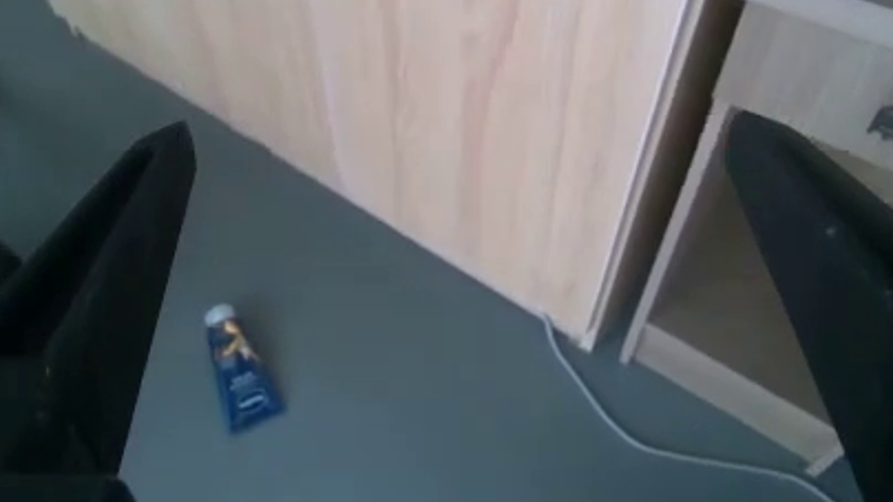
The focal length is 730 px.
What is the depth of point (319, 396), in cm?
106.8
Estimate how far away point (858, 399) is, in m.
0.094
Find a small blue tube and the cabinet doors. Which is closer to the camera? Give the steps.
Small blue tube: pixel (244, 374), depth ≈ 105.6 cm
Cabinet doors: pixel (412, 5), depth ≈ 79.2 cm
Comparison: 79.2 < 105.6
Closer to the camera: cabinet doors
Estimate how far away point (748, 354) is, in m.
0.961
